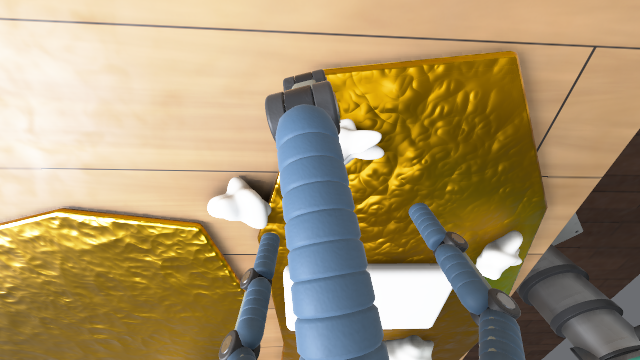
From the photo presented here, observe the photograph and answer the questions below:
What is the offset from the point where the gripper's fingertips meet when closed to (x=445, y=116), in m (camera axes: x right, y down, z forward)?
(0.098, -0.062, 0.025)

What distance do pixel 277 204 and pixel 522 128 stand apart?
24.1 cm

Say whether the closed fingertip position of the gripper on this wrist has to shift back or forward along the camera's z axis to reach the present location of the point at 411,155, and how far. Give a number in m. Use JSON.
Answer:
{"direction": "forward", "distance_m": 0.044}

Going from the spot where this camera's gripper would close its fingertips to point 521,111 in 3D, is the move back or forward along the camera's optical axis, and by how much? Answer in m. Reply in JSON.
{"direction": "forward", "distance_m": 0.025}

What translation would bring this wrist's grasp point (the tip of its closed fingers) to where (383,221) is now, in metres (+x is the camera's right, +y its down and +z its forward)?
(0.061, 0.040, 0.085)

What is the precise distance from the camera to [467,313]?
36.5 cm

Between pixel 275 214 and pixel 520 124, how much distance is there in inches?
9.73

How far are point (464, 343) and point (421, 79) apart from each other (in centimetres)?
47.5

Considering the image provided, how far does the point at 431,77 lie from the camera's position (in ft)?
0.605

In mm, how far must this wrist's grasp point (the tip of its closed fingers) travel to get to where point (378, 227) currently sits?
116

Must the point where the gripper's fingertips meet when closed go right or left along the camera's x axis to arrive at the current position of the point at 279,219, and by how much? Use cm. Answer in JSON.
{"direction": "left", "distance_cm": 5.5}

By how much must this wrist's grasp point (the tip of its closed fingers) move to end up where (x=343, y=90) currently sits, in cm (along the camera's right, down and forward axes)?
(0.8, -7.9, 1.1)

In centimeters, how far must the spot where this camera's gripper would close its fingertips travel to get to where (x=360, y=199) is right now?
7.6

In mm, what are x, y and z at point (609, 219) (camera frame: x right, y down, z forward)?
(1599, 218, 1278)

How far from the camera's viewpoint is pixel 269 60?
0.183 metres

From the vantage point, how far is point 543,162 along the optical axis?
0.240 metres

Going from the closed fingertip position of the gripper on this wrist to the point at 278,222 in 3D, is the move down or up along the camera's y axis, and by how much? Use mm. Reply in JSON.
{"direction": "down", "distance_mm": 40}

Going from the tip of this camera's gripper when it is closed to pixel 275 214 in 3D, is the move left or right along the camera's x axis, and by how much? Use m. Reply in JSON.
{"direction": "left", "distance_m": 0.059}

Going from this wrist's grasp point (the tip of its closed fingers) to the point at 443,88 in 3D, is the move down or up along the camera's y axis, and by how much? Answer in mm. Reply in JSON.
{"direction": "up", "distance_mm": 81}

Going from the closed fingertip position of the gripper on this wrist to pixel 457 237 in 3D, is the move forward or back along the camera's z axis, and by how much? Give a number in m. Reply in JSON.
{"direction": "back", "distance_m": 0.024}
